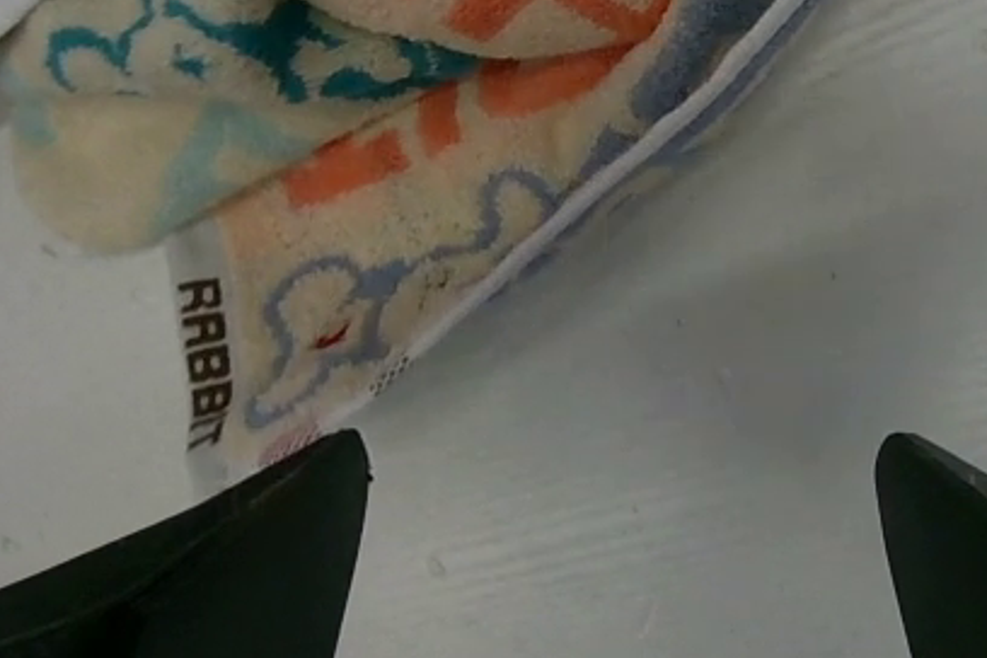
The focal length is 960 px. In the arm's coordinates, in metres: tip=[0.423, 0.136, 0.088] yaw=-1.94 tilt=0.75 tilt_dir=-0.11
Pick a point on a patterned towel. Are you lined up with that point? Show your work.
Patterned towel: at (434, 1)
Spot straight below the gripper: (695, 373)
Error right in the picture ≈ -0.038 m
Error up in the picture ≈ 0.074 m
Picture right, in the arm's axes = (cos(yaw), sin(yaw)) = (cos(-1.94), sin(-1.94)) = (-0.361, -0.933)
Picture up, in the arm's axes = (-sin(yaw), cos(yaw)) = (0.933, -0.361)
Move = error right × picture right + error up × picture up = -0.038 × (-0.361, -0.933) + 0.074 × (0.933, -0.361) = (0.083, 0.009) m
Goal = tip + move = (0.423, 0.136) + (0.083, 0.009) = (0.506, 0.145) m
Length of the move = √(0.083² + 0.009²) = 0.083 m
Lined up (within 0.02 m)? 0.083 ≥ 0.02, so no
